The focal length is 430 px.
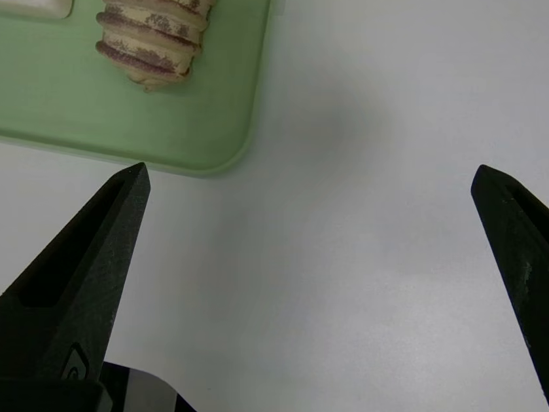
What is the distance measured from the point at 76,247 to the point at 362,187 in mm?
207

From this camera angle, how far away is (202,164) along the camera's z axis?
11.07 inches

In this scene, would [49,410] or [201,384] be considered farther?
[201,384]

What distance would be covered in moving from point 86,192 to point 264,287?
14.0 centimetres

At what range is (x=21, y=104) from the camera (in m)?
0.296

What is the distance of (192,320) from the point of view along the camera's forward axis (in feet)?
0.955

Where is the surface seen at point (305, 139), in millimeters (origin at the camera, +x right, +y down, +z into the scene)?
(20, -43, 273)

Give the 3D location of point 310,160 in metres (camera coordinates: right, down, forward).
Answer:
(0.023, -0.029, 0.273)

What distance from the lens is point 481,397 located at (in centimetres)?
26.8

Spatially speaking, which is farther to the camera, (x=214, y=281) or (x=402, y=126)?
(x=214, y=281)

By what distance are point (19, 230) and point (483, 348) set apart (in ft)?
1.068

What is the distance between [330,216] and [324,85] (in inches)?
3.29

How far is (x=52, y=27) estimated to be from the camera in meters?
0.289

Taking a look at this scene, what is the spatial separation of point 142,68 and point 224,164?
0.250 feet

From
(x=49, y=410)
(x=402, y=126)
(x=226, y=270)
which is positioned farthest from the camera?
(x=226, y=270)

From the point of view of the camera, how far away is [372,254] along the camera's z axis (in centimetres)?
27.2

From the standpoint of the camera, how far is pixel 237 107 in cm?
27.6

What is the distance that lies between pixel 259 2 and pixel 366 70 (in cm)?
8.1

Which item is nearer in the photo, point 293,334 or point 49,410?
point 49,410

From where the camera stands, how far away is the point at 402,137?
10.43 inches

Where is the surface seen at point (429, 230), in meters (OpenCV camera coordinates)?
(0.097, 0.015, 0.266)

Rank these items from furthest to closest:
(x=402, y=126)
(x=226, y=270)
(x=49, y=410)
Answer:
(x=226, y=270) → (x=402, y=126) → (x=49, y=410)

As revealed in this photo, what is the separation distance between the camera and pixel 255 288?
284 millimetres
